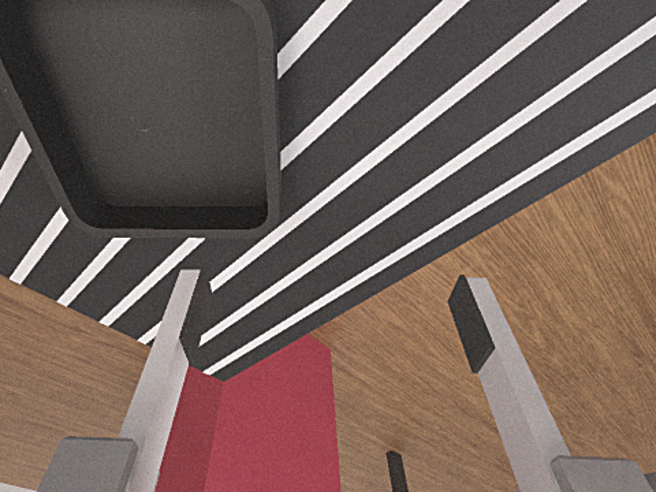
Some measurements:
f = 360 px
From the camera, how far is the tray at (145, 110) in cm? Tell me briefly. The camera is separated from the tray at (145, 110) by 17.3 cm.
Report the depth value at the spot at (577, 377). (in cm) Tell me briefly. From the viewpoint of this photo, the spot at (577, 377) is 220.0 cm away.
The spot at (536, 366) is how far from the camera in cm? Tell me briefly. Along the camera's viewing axis, the spot at (536, 366) is 210.5 cm out.
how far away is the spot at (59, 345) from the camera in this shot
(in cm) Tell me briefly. From where the picture was taken, the spot at (59, 345) is about 176.8 cm away.
